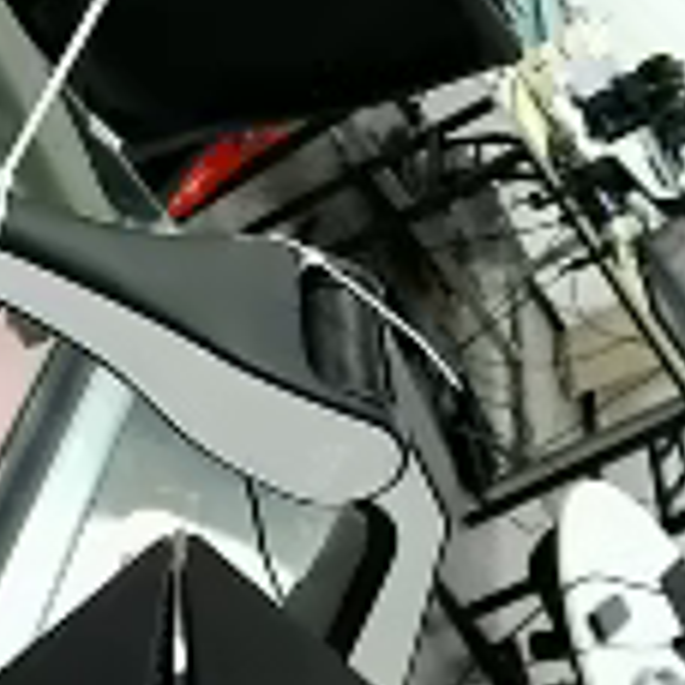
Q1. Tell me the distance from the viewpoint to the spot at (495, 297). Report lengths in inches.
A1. 187.0

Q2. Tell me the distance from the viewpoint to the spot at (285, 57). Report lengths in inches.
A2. 65.7

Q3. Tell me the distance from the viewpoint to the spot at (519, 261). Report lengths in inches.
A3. 190.5

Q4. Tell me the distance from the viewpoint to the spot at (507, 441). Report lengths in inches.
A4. 173.1

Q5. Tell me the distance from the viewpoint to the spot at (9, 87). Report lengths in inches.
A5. 36.3

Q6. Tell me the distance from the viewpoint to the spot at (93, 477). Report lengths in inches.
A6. 38.0

